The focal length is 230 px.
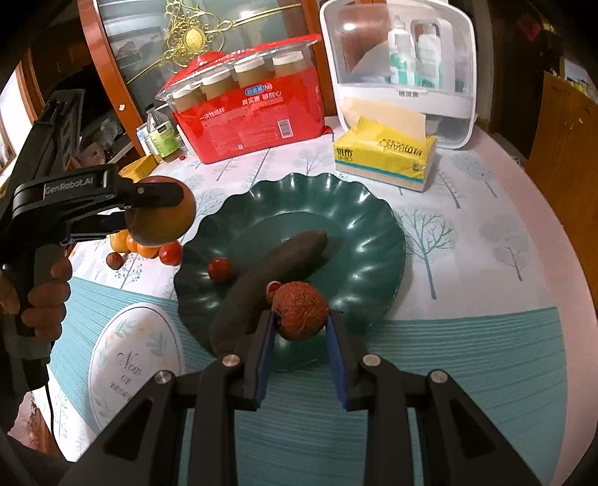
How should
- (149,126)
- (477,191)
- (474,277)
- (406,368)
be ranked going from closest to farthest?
1. (406,368)
2. (474,277)
3. (477,191)
4. (149,126)

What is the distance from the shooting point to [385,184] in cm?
28.6

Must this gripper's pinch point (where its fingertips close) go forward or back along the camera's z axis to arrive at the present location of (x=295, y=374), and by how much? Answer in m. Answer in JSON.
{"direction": "forward", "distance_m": 0.041}

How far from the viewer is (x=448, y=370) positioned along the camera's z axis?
140 millimetres

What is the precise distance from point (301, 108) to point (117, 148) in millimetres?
1620

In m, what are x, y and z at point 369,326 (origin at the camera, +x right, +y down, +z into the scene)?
(0.050, 0.050, 0.155)

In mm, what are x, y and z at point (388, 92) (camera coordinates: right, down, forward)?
(136, -254, 265)

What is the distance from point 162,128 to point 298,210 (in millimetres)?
534

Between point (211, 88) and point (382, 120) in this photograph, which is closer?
point (382, 120)

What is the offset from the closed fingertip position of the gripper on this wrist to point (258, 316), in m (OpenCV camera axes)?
(-0.035, 0.012, 0.052)

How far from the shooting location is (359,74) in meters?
0.30

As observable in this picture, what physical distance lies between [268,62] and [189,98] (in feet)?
0.54

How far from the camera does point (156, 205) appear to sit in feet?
0.46

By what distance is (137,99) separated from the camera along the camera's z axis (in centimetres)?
48.3

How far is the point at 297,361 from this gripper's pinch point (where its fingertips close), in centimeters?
4.4

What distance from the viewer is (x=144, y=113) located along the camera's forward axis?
0.53 m

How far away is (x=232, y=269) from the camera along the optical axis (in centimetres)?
24.4

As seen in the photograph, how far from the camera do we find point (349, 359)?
79 mm

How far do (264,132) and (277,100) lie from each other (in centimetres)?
7.4

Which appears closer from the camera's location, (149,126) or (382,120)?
(382,120)

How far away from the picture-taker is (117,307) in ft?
0.84

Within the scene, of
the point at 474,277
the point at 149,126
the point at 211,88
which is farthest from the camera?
the point at 149,126

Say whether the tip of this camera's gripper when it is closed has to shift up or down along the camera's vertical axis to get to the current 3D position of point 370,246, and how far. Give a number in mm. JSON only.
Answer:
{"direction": "up", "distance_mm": 47}

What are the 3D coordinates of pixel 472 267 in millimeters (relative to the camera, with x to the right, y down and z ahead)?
(177, 10, 186)

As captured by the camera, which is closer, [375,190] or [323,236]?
[323,236]

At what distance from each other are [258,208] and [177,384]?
252 millimetres

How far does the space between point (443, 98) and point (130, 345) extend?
0.56 meters
